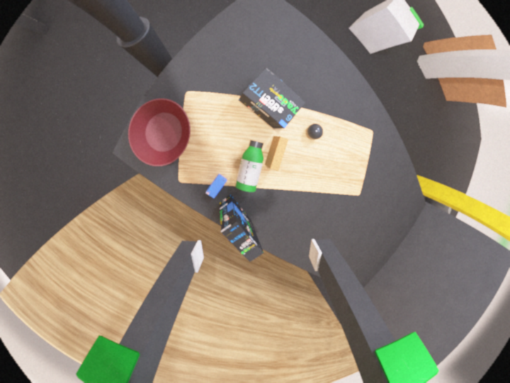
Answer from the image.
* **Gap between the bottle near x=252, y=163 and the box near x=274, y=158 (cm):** 1.2
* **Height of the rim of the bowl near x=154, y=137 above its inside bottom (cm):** 3.8
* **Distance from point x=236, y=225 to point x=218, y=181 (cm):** 13.2
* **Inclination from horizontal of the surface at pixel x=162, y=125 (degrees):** 0
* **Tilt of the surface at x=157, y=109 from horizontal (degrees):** 57
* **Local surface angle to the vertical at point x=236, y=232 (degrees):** 90
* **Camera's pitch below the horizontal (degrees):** 68
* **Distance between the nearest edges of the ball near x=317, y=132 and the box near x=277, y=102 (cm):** 5.9
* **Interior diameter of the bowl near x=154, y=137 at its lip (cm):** 13.3
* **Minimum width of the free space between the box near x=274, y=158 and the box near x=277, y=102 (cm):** 1.6
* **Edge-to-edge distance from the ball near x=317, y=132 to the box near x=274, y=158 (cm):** 6.3
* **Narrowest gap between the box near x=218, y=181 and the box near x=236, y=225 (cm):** 2.2
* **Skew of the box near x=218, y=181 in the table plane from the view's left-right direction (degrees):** 51
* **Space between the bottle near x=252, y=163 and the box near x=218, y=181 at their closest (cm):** 2.1
